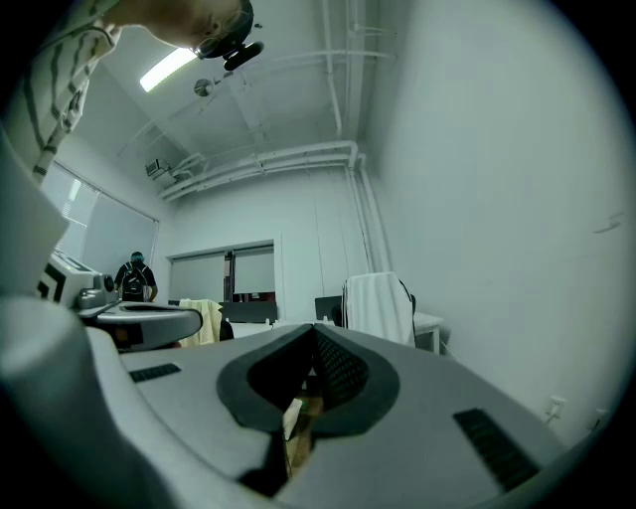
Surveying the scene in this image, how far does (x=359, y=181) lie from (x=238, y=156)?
6.976ft

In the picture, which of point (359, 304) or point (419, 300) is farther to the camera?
point (419, 300)

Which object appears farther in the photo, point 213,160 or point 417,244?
point 213,160

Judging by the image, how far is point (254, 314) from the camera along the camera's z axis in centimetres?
158.7

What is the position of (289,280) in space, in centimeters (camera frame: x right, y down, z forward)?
(-33.2, 35.2, 174.5)

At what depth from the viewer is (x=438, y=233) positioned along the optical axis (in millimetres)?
1018

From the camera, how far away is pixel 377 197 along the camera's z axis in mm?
1914

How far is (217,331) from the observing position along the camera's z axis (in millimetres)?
810

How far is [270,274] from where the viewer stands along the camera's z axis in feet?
6.33

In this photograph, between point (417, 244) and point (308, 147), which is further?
point (308, 147)

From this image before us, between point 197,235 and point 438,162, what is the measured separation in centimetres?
314.7

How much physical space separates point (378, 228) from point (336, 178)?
95.5 cm

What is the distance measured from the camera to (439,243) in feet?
3.34

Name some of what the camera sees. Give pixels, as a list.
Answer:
- strip light [166,69]

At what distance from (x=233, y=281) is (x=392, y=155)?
2653 millimetres

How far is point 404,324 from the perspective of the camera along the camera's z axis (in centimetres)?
68.3

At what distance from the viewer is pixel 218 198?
7.251 ft

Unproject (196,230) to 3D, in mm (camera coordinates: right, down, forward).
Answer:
(-2021, -350, 2100)
